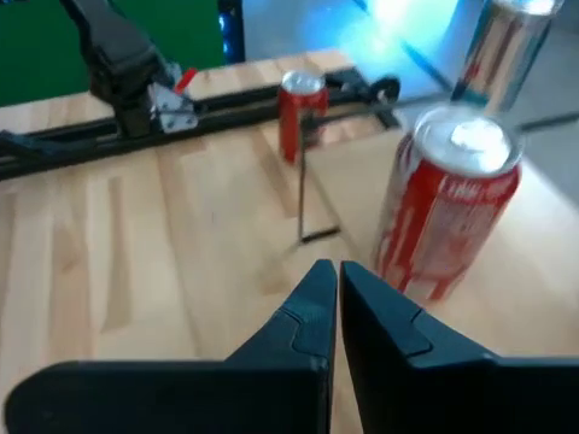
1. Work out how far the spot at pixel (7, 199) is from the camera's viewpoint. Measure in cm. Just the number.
55.0
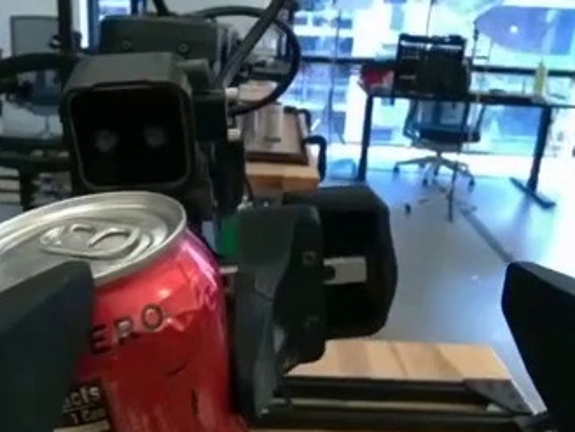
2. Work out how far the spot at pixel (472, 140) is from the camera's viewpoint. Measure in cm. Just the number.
425.2
